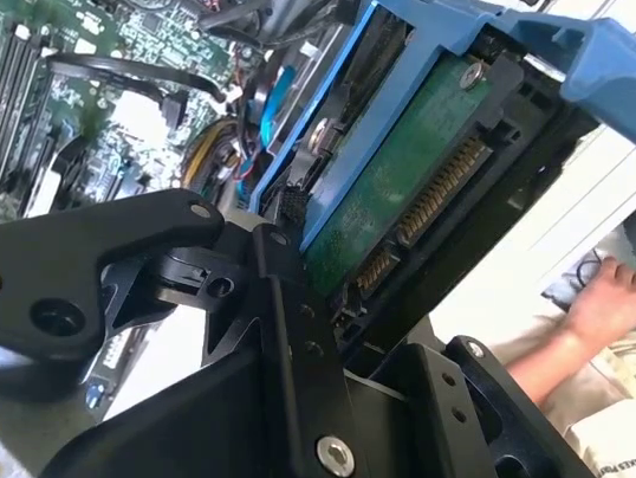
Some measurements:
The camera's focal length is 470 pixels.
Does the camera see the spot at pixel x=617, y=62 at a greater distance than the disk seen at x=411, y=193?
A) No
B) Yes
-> A) No
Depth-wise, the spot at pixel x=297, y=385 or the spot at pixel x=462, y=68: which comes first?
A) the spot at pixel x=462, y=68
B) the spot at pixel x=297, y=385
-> B) the spot at pixel x=297, y=385
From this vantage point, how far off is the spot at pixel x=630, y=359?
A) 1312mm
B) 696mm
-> B) 696mm
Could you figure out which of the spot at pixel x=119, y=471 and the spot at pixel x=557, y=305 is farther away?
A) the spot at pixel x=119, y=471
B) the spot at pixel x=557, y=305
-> B) the spot at pixel x=557, y=305
